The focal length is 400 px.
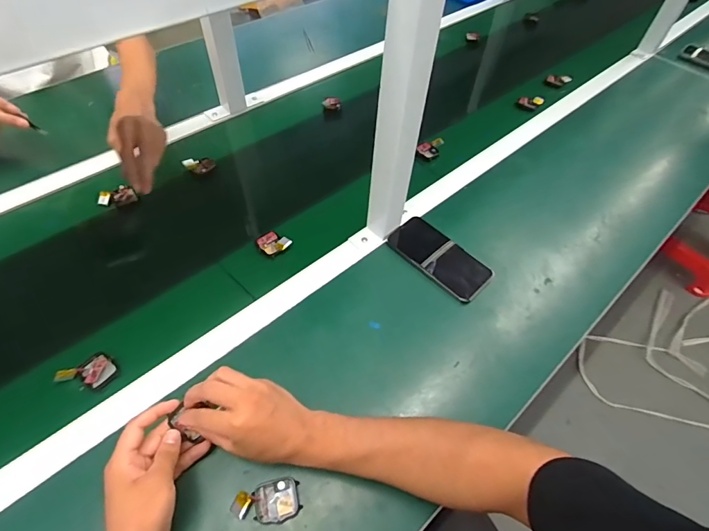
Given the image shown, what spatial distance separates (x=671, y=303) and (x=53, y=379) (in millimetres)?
1577

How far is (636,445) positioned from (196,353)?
1.223 m

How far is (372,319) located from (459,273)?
153mm

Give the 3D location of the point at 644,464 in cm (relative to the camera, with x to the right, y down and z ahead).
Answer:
(79.0, 54.4, 110.4)

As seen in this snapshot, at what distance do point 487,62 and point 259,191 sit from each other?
0.882 metres

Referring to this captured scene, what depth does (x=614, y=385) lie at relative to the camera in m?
1.162

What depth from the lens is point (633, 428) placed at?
1.117 metres

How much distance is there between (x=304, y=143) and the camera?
2.829 feet

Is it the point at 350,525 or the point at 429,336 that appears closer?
the point at 350,525

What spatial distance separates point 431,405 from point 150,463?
1.016 feet

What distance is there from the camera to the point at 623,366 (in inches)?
47.35

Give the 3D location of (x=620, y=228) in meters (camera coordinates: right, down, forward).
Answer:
(0.437, -0.061, 0.664)

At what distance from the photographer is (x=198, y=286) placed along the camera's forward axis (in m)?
0.580

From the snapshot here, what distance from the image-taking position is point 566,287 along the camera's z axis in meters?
0.594

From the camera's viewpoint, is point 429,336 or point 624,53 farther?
point 624,53

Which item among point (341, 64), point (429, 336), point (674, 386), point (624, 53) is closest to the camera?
point (429, 336)

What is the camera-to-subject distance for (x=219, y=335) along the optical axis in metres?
0.540

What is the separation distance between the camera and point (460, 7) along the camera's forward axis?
1133mm

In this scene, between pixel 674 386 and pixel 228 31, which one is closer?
pixel 228 31

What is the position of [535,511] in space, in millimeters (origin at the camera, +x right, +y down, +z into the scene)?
(339, 463, 759)

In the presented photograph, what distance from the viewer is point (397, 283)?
1.878 ft

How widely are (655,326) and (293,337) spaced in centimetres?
124.2

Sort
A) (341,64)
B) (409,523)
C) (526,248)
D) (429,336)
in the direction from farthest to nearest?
(341,64) > (526,248) > (429,336) > (409,523)
